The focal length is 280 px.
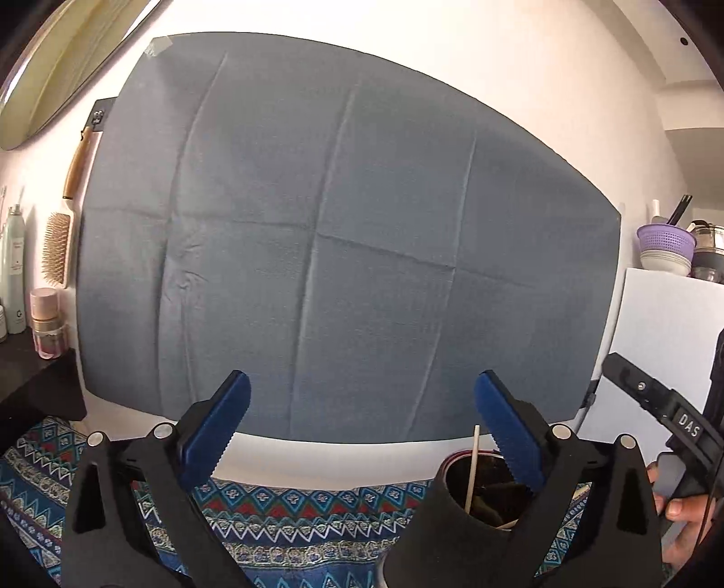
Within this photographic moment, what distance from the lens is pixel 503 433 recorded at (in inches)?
3.13

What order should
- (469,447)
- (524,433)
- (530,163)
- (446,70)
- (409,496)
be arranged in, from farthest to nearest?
1. (469,447)
2. (530,163)
3. (446,70)
4. (409,496)
5. (524,433)

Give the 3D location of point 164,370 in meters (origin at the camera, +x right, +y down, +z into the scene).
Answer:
(-0.282, 0.109, 0.318)

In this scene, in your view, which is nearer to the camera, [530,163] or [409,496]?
[409,496]

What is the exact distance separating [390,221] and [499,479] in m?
0.33

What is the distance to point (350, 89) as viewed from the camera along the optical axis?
0.32 meters

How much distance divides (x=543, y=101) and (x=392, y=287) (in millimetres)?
544

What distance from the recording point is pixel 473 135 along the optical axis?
369mm

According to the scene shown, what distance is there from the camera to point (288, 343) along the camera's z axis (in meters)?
0.35

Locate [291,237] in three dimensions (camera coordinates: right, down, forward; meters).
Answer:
(-0.086, -0.071, 0.333)

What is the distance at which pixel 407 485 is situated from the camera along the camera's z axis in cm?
33.6

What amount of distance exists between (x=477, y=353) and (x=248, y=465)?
1.357 ft

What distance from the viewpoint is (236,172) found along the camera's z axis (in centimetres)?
30.3

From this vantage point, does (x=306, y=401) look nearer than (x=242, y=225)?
No

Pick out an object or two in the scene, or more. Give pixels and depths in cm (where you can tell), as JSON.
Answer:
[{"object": "grey cloth", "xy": [344, 244], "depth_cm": 35.0}, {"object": "hairbrush", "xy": [59, 244]}, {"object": "white cabinet", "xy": [670, 325]}, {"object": "purple colander", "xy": [665, 235]}, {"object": "upright chopstick", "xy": [473, 466], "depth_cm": 18.8}]

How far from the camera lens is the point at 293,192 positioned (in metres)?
0.33

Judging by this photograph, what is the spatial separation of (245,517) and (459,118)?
2.024 ft

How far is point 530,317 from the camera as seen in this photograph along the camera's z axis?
0.45 metres
